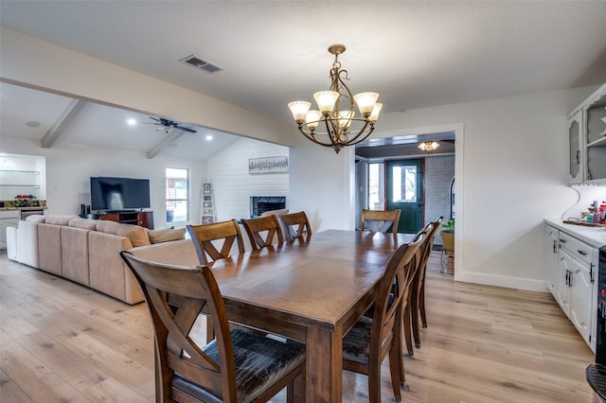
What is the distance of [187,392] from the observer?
3.78ft

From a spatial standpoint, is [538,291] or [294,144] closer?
[538,291]

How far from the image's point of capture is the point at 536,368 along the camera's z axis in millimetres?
2062

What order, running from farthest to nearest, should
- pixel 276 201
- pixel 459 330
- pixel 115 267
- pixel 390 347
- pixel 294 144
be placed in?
1. pixel 276 201
2. pixel 294 144
3. pixel 115 267
4. pixel 459 330
5. pixel 390 347

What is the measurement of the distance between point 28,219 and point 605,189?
798 centimetres

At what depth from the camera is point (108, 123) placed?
253 inches

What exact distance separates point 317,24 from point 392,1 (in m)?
0.51

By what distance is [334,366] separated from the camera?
1.08 meters

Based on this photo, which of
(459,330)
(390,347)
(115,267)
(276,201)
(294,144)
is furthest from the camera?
(276,201)

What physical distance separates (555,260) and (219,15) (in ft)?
12.7

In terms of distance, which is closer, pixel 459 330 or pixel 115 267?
pixel 459 330

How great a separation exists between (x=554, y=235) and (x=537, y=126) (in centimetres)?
137

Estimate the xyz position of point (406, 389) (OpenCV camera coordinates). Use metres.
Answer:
(0.65, 1.18, 1.85)

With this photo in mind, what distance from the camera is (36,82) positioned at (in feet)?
7.59

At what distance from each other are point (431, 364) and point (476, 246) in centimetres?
240

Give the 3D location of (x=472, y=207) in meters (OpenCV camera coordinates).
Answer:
(2.30, 0.08, 3.98)

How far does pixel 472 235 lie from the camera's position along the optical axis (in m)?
3.99

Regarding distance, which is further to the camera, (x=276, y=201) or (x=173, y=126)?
(x=276, y=201)

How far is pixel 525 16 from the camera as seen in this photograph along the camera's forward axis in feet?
6.53

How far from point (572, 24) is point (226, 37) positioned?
8.19 ft

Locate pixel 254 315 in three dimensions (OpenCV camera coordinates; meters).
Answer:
(-0.21, 0.48, 1.24)

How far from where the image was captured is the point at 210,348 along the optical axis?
4.50 feet

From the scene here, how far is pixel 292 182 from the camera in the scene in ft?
17.8
